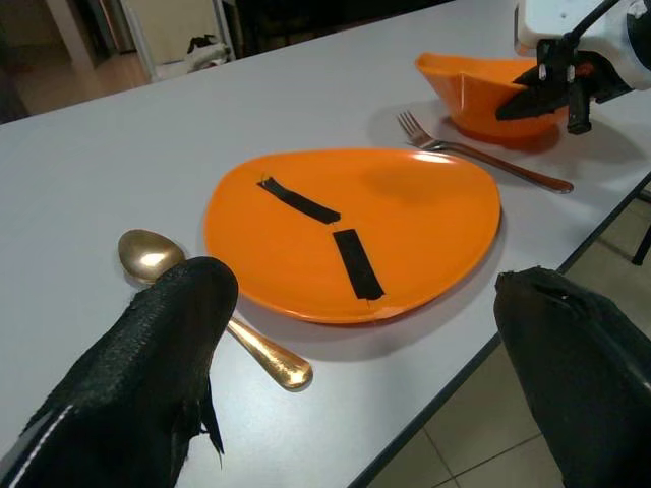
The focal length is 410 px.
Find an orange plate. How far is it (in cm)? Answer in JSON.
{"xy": [421, 210], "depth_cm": 32.6}
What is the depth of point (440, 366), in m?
0.222
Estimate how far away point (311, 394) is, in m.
0.216
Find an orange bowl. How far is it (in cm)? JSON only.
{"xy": [473, 85], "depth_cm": 37.0}
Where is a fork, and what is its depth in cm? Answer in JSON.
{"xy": [421, 139], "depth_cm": 42.2}
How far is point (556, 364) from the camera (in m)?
0.076
